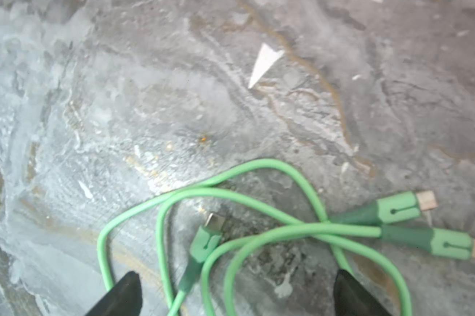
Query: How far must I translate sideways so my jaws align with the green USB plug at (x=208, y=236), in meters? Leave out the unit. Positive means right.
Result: -0.015
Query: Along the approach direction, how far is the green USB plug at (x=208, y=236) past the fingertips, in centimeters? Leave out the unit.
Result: 2.0
